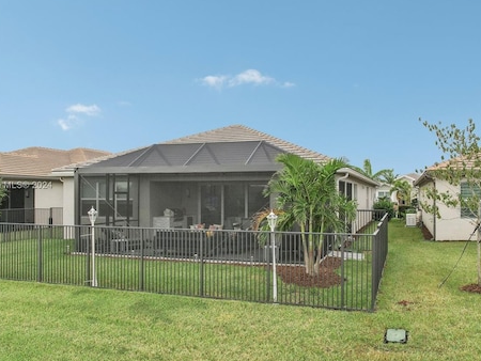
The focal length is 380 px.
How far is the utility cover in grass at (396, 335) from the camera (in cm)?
522.1
